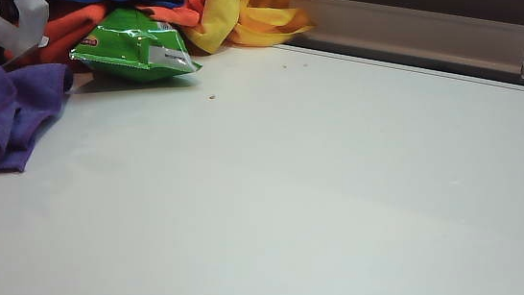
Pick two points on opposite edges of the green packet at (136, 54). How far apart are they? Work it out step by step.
Actual span ≈ 7.5 cm
Endpoints: (130, 79), (146, 17)
Span in pixels = √((146 - 130)² + (79 - 17)²) = 64 px
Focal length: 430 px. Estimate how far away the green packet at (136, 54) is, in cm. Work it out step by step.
Depth = focal length × actual span / span in pixels = 430 × 7.5 / 64 = 50.4 cm
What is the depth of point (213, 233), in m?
0.31
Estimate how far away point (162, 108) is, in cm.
47.0
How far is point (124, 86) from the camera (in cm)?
50.9
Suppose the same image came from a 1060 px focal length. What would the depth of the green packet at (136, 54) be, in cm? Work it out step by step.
Depth = focal length × actual span / span in pixels = 1060 × 7.5 / 64 = 124.2 cm
